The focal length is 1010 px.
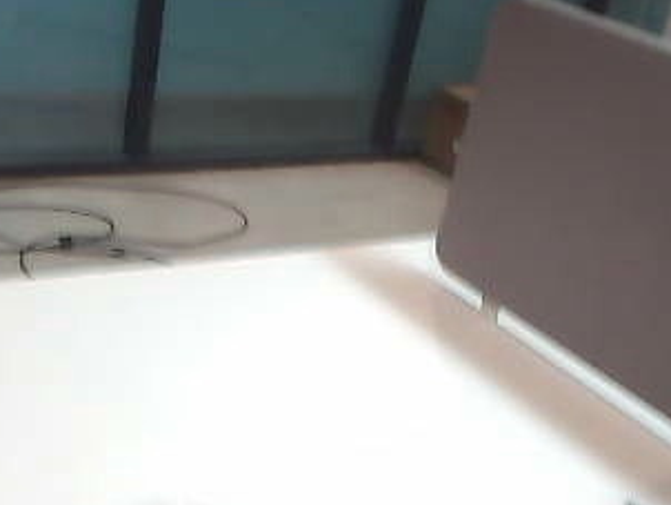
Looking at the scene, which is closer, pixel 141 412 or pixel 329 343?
pixel 141 412

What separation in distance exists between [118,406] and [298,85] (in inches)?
109.50

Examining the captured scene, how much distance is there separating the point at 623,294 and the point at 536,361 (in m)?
0.131

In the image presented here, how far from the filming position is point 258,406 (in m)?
0.874

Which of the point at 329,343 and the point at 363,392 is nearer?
the point at 363,392

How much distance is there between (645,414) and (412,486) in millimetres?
306

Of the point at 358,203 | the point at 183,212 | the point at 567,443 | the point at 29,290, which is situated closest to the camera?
the point at 567,443

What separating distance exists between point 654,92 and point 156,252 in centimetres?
208.6

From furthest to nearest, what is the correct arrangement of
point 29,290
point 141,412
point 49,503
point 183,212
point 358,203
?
point 358,203
point 183,212
point 29,290
point 141,412
point 49,503

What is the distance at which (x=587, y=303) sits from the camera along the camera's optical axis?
1.006m

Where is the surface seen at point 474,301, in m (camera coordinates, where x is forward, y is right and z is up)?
(1.161, 0.161, -0.057)

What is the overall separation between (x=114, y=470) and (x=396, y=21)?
3039mm

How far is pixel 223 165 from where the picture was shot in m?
3.456

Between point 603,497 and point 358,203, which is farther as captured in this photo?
point 358,203

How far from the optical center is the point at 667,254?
0.920 meters

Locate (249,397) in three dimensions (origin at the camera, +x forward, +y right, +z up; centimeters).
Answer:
(88.7, -7.5, -12.7)

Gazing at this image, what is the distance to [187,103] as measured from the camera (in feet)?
10.951

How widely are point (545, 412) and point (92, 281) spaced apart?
0.472 metres

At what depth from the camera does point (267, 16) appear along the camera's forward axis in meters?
3.351

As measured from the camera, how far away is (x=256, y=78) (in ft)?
11.261

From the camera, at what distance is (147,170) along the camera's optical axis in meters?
3.332

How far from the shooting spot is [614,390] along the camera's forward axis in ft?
3.341

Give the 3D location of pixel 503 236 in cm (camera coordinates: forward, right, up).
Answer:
(109.0, 18.2, 1.7)
